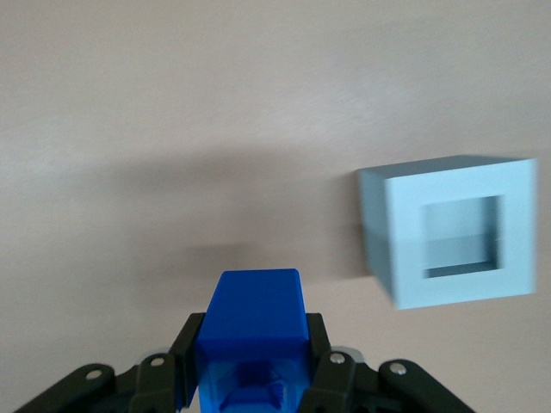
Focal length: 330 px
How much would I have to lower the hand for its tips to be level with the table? about 144 mm
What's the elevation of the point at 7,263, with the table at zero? about 0 mm
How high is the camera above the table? about 286 mm
